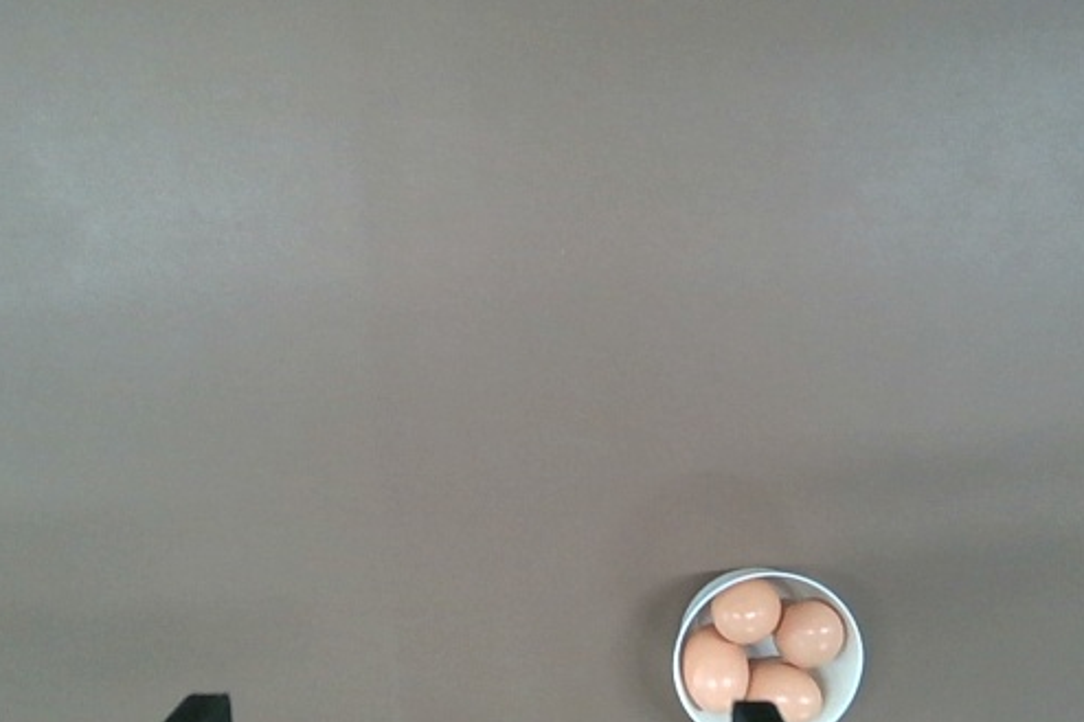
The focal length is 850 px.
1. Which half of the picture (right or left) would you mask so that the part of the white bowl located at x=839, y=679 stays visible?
Left
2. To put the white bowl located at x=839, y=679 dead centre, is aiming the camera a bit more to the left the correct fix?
No
